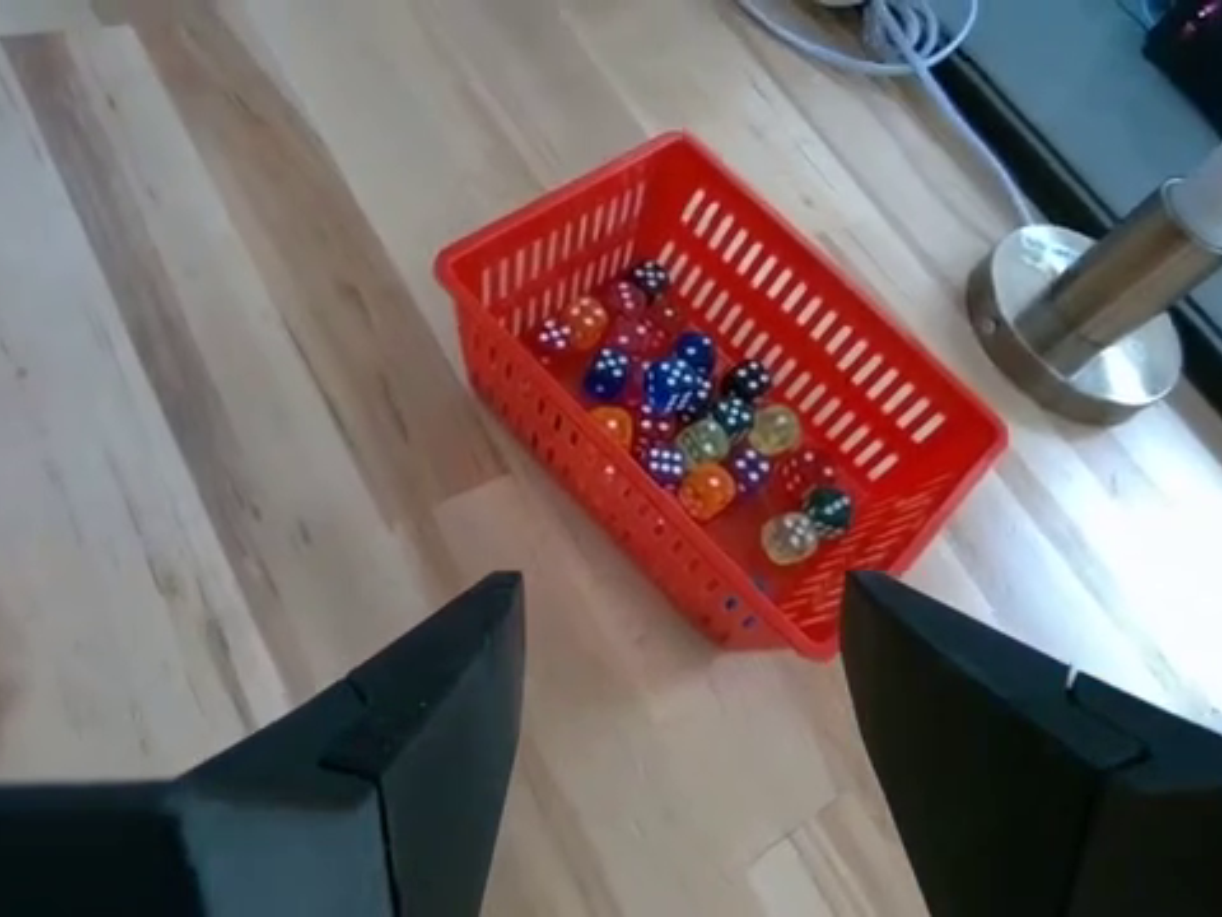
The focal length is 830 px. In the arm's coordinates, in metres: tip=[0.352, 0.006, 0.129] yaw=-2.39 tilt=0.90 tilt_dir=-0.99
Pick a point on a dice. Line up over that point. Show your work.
Dice: pixel (744, 383)
Spot straight below the gripper: (545, 771)
Gap right in the image ≈ 0.063 m
Gap up in the image ≈ 0.132 m
Image right, in the arm's axes = (cos(yaw), sin(yaw)) = (cos(-2.39), sin(-2.39)) = (-0.731, -0.683)
Image up, in the arm's axes = (-sin(yaw), cos(yaw)) = (0.683, -0.731)
Move = gap right · image right + gap up · image up = 0.063 · (-0.731, -0.683) + 0.132 · (0.683, -0.731) = (0.044, -0.140) m
New position = tip + move = (0.352, 0.006) + (0.044, -0.140) = (0.396, -0.134) m
Distance to move = √(0.044² + (-0.140)²) = 0.147 m
Already lined up (within 0.02 m)? 0.147 ≥ 0.02, so no
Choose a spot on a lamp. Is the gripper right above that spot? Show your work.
Lamp: pixel (1073, 294)
Spot straight below the gripper: (545, 771)
Gap right in the image ≈ 0.217 m
Gap up in the image ≈ 0.200 m
Image right, in the arm's axes = (cos(yaw), sin(yaw)) = (cos(-2.39), sin(-2.39)) = (-0.731, -0.683)
Image up, in the arm's axes = (-sin(yaw), cos(yaw)) = (0.683, -0.731)
Move = gap right · image right + gap up · image up = 0.217 · (-0.731, -0.683) + 0.200 · (0.683, -0.731) = (-0.022, -0.294) m
New position = tip + move = (0.352, 0.006) + (-0.022, -0.294) = (0.330, -0.288) m
Distance to move = √((-0.022)² + (-0.294)²) = 0.295 m
Lined up (within 0.02 m)? 0.295 ≥ 0.02, so no
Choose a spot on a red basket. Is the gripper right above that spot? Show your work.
Red basket: pixel (910, 434)
Spot straight below the gripper: (545, 771)
Gap right in the image ≈ 0.116 m
Gap up in the image ≈ 0.109 m
Image right, in the arm's axes = (cos(yaw), sin(yaw)) = (cos(-2.39), sin(-2.39)) = (-0.731, -0.683)
Image up, in the arm's axes = (-sin(yaw), cos(yaw)) = (0.683, -0.731)
Move = gap right · image right + gap up · image up = 0.116 · (-0.731, -0.683) + 0.109 · (0.683, -0.731) = (-0.010, -0.159) m
New position = tip + move = (0.352, 0.006) + (-0.010, -0.159) = (0.342, -0.153) m
Distance to move = √((-0.010)² + (-0.159)²) = 0.159 m
Lined up (within 0.02 m)? 0.159 ≥ 0.02, so no
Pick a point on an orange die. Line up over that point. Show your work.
Orange die: pixel (706, 487)
Spot straight below the gripper: (545, 771)
Gap right in the image ≈ 0.048 m
Gap up in the image ≈ 0.089 m
Image right, in the arm's axes = (cos(yaw), sin(yaw)) = (cos(-2.39), sin(-2.39)) = (-0.731, -0.683)
Image up, in the arm's axes = (-sin(yaw), cos(yaw)) = (0.683, -0.731)
Move = gap right · image right + gap up · image up = 0.048 · (-0.731, -0.683) + 0.089 · (0.683, -0.731) = (0.026, -0.098) m
New position = tip + move = (0.352, 0.006) + (0.026, -0.098) = (0.378, -0.092) m
Distance to move = √(0.026² + (-0.098)²) = 0.101 m
Already lined up (within 0.02 m)? 0.101 ≥ 0.02, so no
